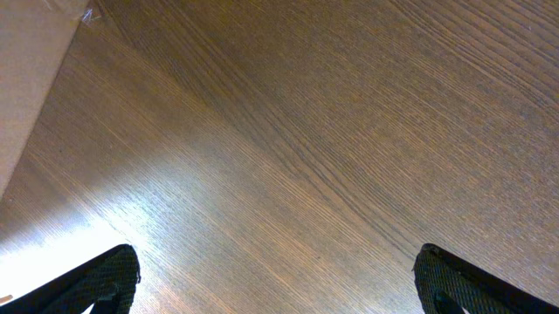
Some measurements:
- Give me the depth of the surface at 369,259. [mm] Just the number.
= 273
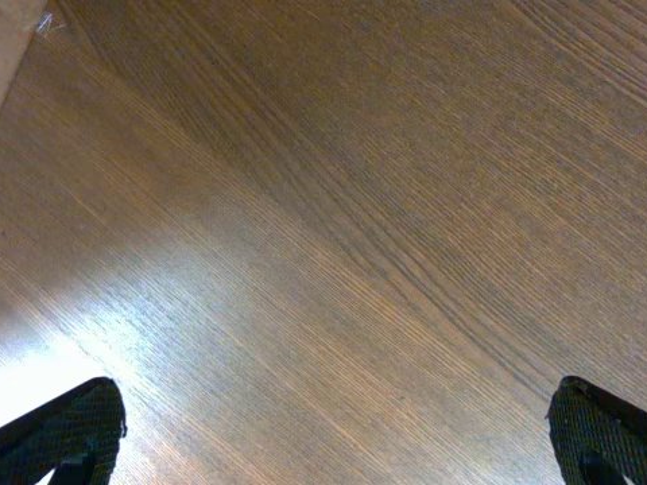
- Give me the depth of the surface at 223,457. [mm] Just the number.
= 331
